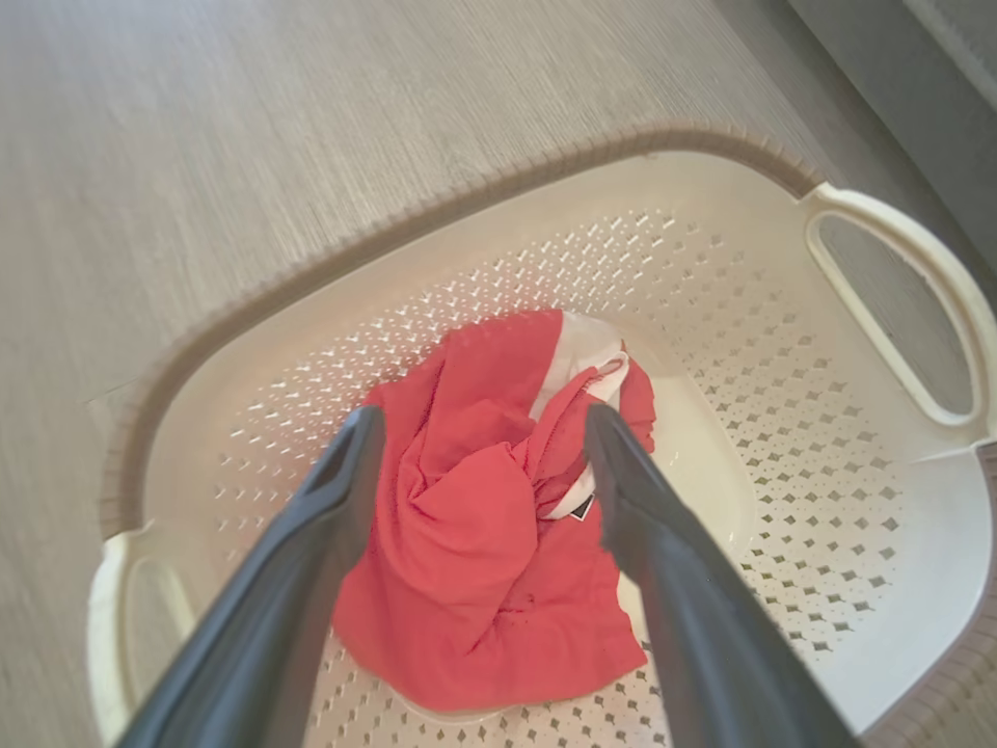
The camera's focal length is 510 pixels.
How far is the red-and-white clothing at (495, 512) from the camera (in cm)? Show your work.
True size ≈ 20.3 cm
Opposite edges: (487, 712), (504, 316)
Size in the image = √((504 − 487)² + (712 − 316)²) = 396 px
Distance = focal length × true size / size in the image = 510 × 20.3 / 396 = 26.1 cm
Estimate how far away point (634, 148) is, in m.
0.20
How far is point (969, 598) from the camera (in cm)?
17.0
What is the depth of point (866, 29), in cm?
31.5
